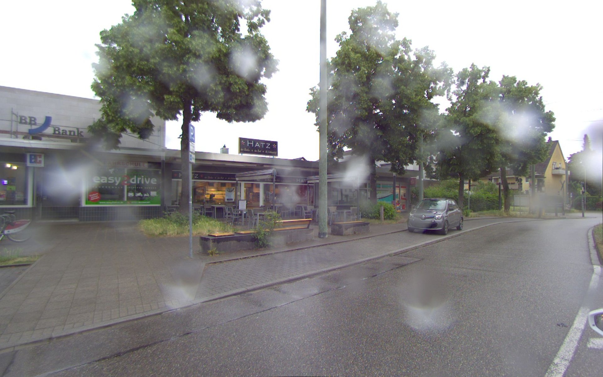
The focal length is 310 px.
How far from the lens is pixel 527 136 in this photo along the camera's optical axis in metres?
25.5

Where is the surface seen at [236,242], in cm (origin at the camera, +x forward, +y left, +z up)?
(859, 187, -138)

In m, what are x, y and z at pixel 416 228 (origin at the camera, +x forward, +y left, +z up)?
(14.12, -5.17, -1.66)

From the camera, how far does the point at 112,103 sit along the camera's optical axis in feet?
36.8

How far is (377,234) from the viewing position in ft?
40.5

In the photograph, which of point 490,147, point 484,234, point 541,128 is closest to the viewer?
point 484,234

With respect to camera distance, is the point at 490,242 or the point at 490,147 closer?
the point at 490,242

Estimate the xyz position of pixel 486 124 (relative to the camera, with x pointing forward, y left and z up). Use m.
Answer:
(22.27, -13.12, 4.60)

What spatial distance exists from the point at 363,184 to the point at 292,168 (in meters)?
7.61

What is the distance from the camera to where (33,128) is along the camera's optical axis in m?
14.2

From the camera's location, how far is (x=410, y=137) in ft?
66.3

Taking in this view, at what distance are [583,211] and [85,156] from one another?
68.1ft

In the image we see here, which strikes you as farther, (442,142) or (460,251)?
(442,142)

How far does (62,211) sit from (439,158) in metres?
25.7

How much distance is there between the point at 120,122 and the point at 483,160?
28.5m

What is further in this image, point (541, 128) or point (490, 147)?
point (541, 128)

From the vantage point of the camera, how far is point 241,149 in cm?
1994

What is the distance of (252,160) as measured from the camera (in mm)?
20211

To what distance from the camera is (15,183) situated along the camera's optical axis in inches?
696

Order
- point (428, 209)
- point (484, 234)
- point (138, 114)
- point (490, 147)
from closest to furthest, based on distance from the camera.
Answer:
point (138, 114)
point (484, 234)
point (428, 209)
point (490, 147)

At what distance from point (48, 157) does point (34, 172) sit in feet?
3.85

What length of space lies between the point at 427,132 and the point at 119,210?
22.8 m

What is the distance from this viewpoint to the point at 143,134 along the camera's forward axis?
47.3 feet
